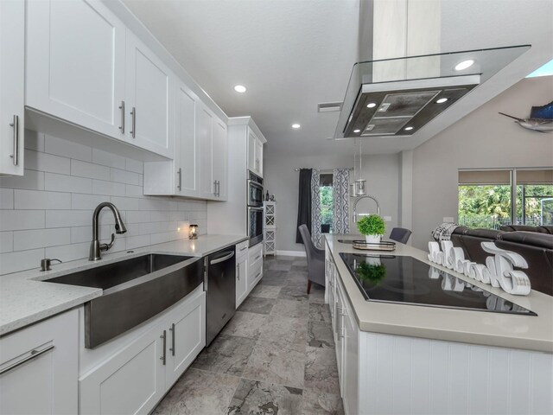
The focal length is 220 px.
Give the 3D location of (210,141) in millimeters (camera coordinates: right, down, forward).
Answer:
(-758, -758, 2471)

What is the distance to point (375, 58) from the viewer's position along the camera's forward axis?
1299mm

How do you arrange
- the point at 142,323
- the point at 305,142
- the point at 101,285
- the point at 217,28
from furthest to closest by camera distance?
the point at 305,142, the point at 217,28, the point at 101,285, the point at 142,323

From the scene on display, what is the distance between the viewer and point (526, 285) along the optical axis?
0.87 m

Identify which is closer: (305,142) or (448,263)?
(448,263)

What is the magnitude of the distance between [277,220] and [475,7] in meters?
4.93

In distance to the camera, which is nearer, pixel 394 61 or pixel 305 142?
pixel 394 61

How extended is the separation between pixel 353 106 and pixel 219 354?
2.13 metres

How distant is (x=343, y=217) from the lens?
539cm

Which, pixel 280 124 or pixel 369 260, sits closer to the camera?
pixel 369 260

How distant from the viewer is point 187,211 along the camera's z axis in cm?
259

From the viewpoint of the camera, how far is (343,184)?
5.40m

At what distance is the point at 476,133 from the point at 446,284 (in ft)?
18.3

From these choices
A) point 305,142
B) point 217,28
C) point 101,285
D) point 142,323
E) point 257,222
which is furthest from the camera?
point 305,142

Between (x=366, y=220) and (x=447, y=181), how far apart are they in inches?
157

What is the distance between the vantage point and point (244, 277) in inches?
104

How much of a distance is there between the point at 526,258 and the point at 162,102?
3829 mm

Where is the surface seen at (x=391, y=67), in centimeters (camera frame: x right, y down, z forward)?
(62, -75, 116)

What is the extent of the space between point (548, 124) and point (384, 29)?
19.6 ft

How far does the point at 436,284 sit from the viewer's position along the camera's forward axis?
1028 mm

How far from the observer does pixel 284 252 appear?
19.1ft

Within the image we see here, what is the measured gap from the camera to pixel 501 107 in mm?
4672

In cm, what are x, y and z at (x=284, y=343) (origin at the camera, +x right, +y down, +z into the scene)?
(7, 123, 195)
